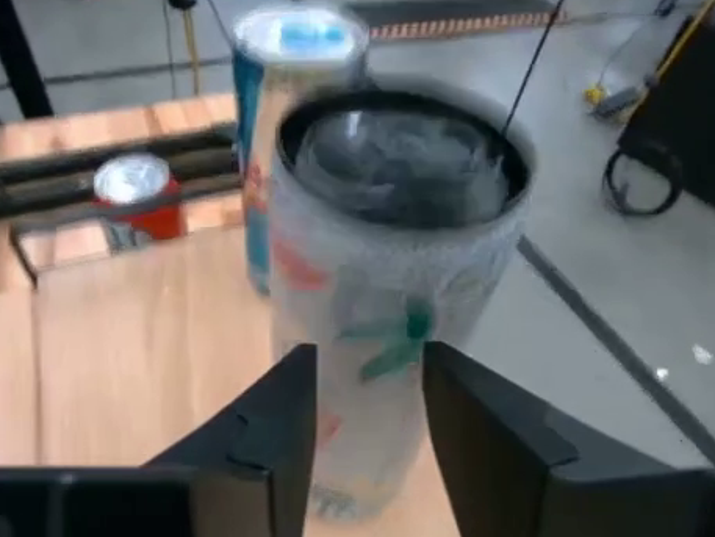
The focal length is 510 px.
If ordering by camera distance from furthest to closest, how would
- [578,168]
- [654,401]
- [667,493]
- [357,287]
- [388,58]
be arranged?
[388,58]
[578,168]
[654,401]
[357,287]
[667,493]

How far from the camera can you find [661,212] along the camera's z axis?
191.2 cm

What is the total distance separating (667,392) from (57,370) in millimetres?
1602

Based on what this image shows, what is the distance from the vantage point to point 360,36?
202 mm

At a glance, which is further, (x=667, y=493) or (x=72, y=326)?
(x=72, y=326)

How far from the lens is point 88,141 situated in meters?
0.599

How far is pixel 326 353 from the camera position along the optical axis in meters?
0.127

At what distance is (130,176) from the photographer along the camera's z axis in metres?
0.371

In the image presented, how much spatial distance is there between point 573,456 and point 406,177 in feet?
0.216

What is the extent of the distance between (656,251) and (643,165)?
0.489 meters

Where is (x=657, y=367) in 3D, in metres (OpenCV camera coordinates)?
(0.864, 0.285, 1.506)

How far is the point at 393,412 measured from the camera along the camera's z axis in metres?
0.140

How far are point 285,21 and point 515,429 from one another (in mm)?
189

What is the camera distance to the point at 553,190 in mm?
2048

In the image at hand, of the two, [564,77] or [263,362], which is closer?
[263,362]

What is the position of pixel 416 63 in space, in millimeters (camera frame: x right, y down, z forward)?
(300, -1053, 2645)

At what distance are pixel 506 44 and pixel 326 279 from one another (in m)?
3.171

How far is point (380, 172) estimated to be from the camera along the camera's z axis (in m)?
0.111

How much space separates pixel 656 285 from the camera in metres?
1.739

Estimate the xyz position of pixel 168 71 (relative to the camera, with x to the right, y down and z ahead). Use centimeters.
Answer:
(-89.3, -92.7, 234.7)

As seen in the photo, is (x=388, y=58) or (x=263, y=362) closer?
(x=263, y=362)

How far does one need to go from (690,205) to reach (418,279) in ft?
7.705

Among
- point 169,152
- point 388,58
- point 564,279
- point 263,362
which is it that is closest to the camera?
point 263,362
